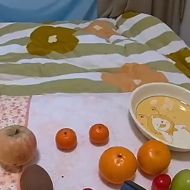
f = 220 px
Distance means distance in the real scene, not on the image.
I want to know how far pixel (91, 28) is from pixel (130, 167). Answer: Around 1037 mm
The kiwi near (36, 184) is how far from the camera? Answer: Around 292 mm
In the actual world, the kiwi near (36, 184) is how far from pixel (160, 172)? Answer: Around 199 mm
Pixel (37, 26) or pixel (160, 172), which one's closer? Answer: Pixel (160, 172)
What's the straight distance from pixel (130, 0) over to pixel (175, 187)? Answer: Around 1212 mm
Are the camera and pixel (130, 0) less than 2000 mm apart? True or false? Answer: True
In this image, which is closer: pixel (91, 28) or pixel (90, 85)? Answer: Pixel (90, 85)
